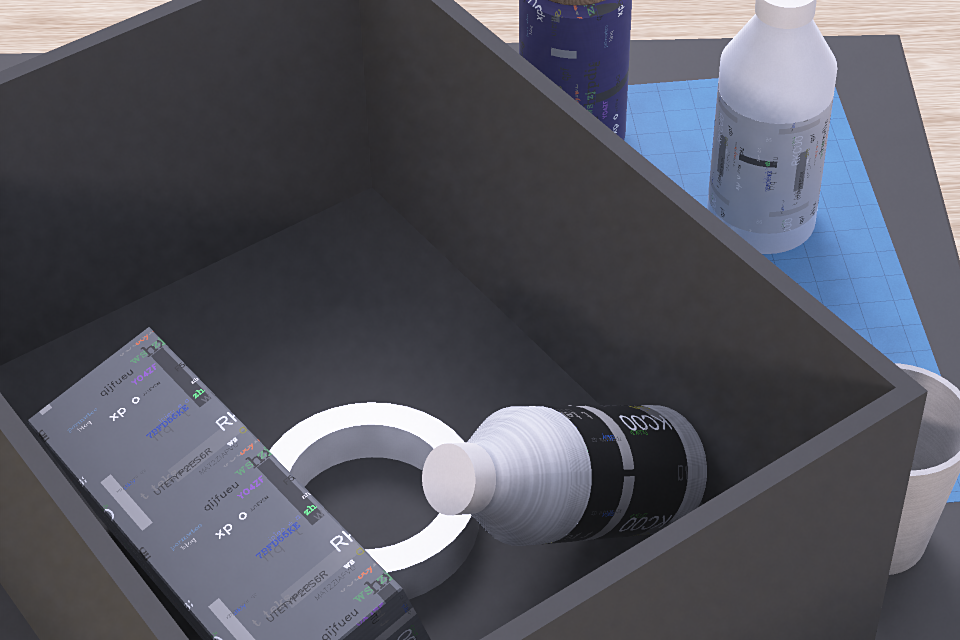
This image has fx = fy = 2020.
real distance the bottle located at (571, 473) to the spot at (283, 523)	12.3cm
camera depth of the bottle located at (571, 473)	85.1cm
farther of the spot at (496, 23) and the spot at (738, 621)	the spot at (496, 23)
lens-to-spot at (891, 198) distance	111.8cm
est. distance the spot at (891, 198) to the spot at (404, 547)	37.3cm
